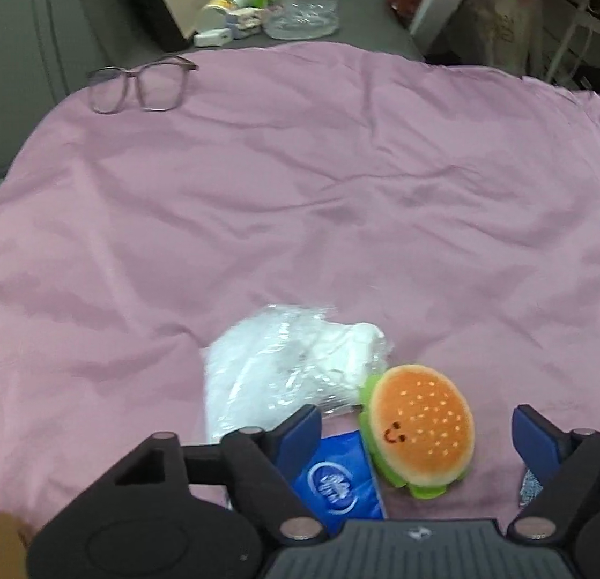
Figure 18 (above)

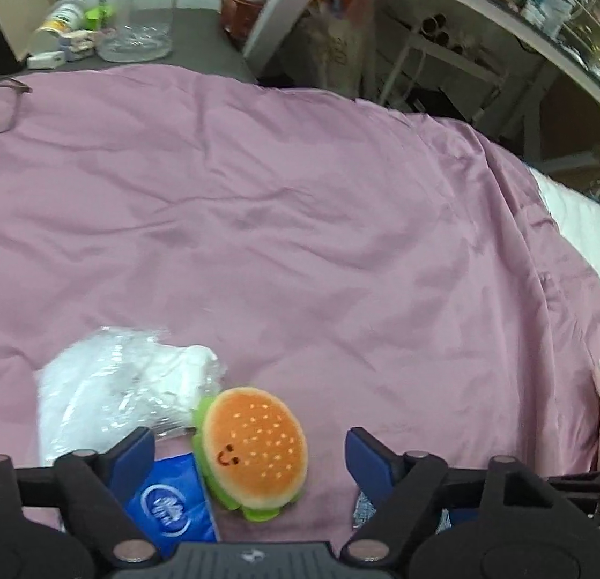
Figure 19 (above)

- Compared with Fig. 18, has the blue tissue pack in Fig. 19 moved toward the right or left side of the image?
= left
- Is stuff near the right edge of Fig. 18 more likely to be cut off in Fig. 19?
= no
